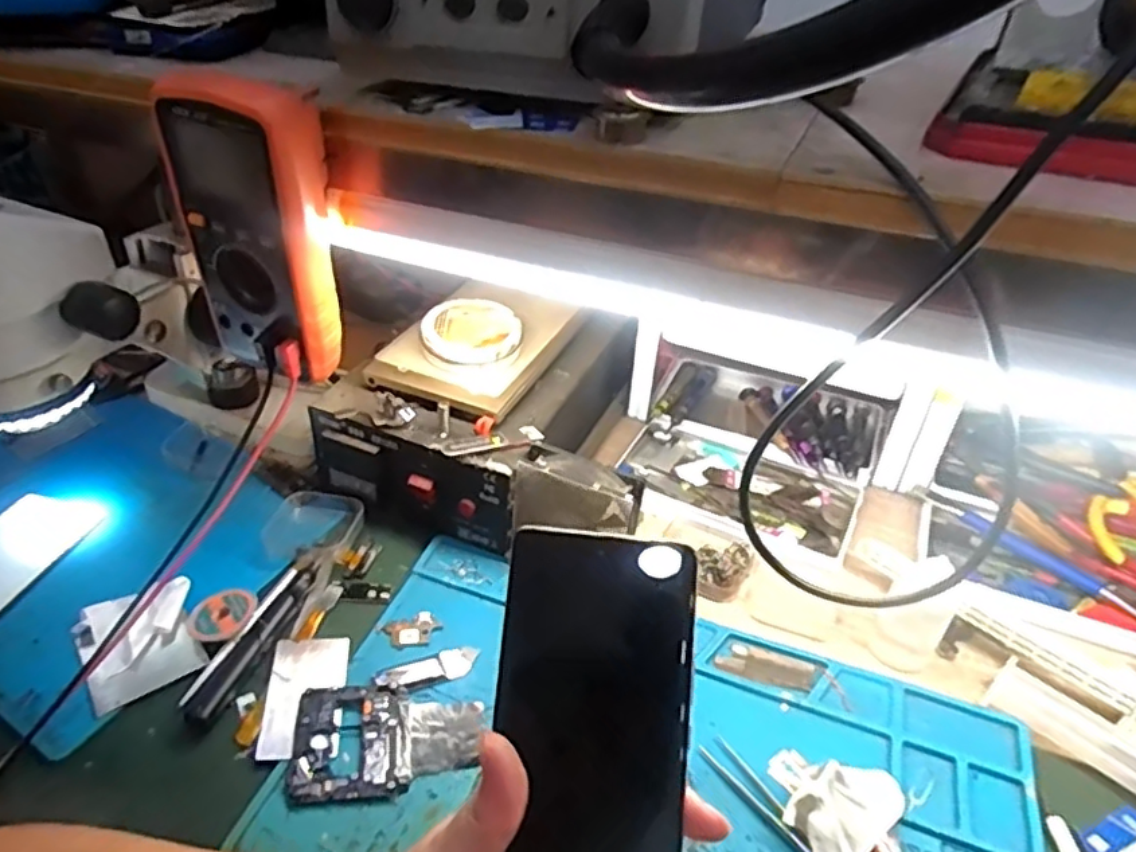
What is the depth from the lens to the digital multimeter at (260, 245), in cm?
44.7
